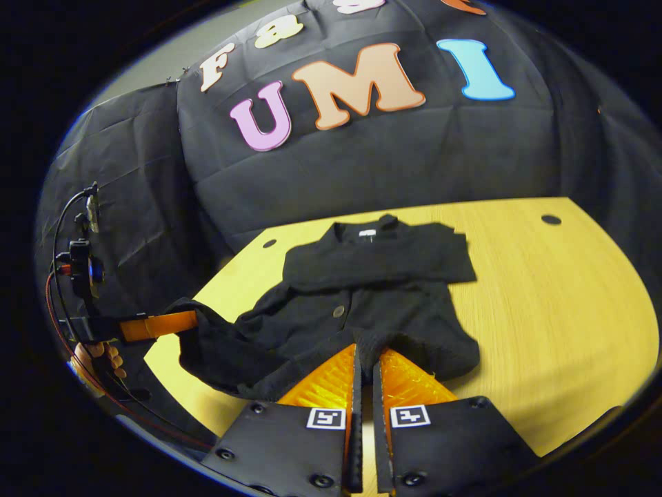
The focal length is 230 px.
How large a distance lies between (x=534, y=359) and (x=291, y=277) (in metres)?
0.394

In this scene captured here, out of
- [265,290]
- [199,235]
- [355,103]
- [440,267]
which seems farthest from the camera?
[199,235]

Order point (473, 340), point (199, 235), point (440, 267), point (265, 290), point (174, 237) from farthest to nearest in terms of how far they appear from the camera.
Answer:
1. point (199, 235)
2. point (174, 237)
3. point (265, 290)
4. point (440, 267)
5. point (473, 340)

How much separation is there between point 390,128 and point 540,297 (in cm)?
61.0

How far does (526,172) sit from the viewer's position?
0.450m

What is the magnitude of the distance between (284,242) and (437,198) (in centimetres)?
49.0

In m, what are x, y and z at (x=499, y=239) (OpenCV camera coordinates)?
(0.326, -0.029, 0.358)

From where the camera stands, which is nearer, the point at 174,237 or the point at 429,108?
the point at 429,108

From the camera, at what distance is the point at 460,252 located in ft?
1.123

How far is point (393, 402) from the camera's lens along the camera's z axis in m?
0.074

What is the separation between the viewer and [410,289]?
30.6cm

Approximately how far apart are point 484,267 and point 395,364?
29.1 cm

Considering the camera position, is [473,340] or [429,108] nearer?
[473,340]

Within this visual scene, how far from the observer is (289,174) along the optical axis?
789mm

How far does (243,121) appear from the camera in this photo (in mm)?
721

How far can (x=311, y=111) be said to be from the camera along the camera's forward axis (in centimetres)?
61.8

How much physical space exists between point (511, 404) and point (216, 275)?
727 millimetres

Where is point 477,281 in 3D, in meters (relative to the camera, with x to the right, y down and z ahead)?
(0.217, 0.052, 0.285)

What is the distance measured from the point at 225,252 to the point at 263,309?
93.0 centimetres

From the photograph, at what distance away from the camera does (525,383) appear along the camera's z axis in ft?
0.409

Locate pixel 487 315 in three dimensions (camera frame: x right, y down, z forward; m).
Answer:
(0.197, 0.092, 0.228)

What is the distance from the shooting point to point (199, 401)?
0.218 metres

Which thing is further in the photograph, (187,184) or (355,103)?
(187,184)
